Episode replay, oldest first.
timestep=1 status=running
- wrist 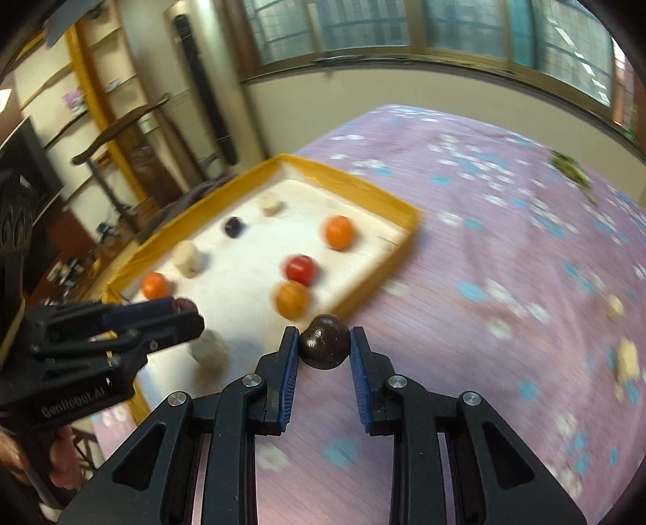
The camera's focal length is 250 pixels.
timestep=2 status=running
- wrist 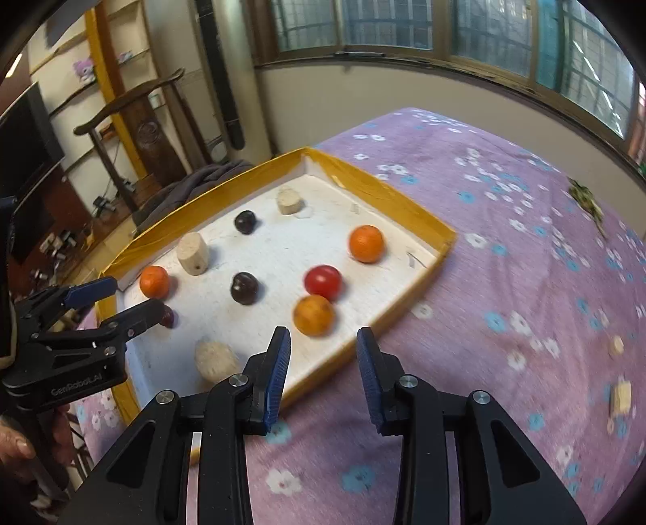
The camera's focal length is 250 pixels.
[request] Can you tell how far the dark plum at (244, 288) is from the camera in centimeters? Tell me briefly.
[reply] The dark plum at (244, 288) sits about 20.4 cm away.
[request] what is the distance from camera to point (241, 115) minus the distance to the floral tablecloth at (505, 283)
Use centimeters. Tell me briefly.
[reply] It's 126.6 cm farther away.
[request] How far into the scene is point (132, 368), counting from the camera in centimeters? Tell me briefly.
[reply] Point (132, 368) sits about 17.2 cm away.
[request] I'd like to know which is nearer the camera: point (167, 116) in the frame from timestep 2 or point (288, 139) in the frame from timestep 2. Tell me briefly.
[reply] Point (167, 116) in the frame from timestep 2 is nearer the lens.
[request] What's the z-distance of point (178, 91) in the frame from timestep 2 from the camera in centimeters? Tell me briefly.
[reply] The depth is 61.5 cm.
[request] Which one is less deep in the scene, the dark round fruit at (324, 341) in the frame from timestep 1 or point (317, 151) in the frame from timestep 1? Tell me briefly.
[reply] The dark round fruit at (324, 341) in the frame from timestep 1 is nearer.
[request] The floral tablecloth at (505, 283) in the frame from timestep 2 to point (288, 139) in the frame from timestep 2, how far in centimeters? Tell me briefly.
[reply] My estimate is 198.2 cm.
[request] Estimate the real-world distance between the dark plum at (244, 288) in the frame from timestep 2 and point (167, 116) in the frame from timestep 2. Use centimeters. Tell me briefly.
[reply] Close to 181.8 cm.
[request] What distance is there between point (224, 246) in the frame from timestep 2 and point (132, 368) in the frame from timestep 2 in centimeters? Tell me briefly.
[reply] approx 16.5 cm
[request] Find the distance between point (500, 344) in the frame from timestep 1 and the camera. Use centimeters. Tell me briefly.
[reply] Its depth is about 15.7 cm.
